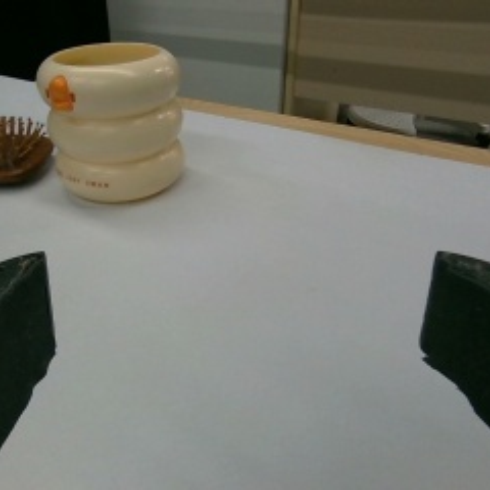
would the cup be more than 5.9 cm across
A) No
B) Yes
B
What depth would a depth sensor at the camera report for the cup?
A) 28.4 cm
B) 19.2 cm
A
